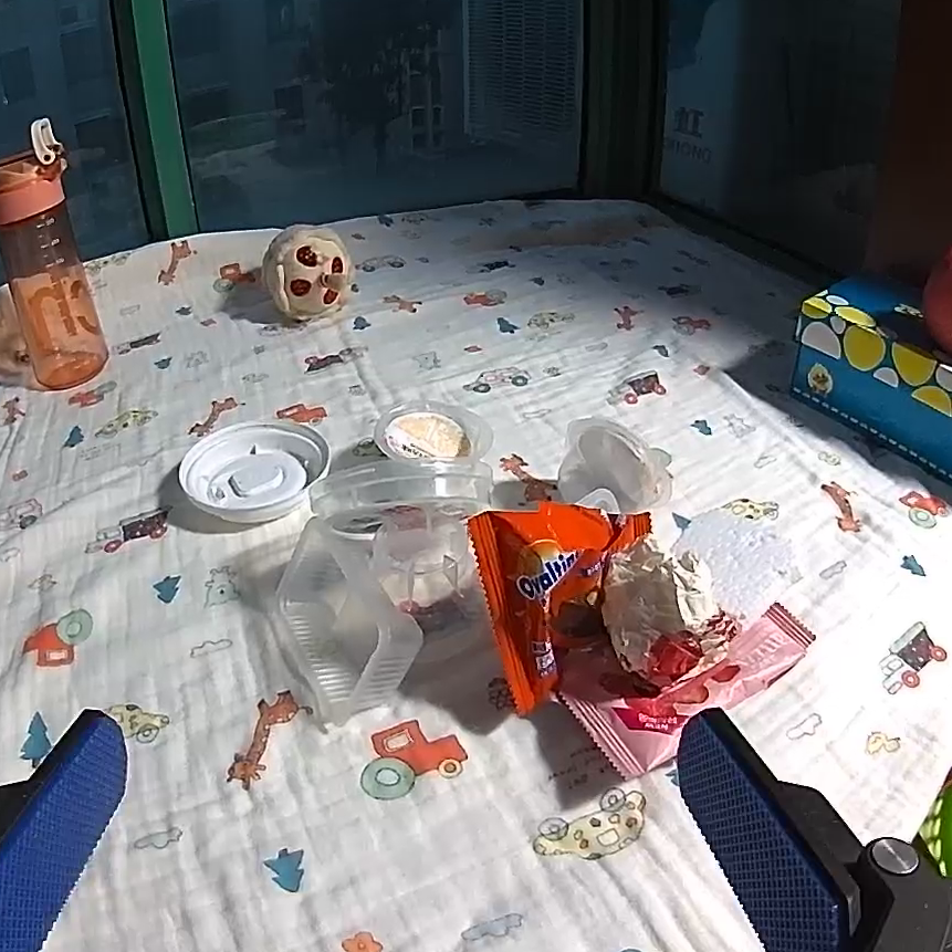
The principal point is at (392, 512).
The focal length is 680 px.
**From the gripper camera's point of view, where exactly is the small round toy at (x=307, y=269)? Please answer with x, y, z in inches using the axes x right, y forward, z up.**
(-3.0, 22.3, 8.8)

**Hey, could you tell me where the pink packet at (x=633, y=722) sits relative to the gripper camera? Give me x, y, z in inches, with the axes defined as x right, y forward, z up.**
(3.7, 10.0, -3.1)

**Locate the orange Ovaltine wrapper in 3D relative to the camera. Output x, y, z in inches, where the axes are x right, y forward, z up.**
(2.2, 9.9, -0.5)

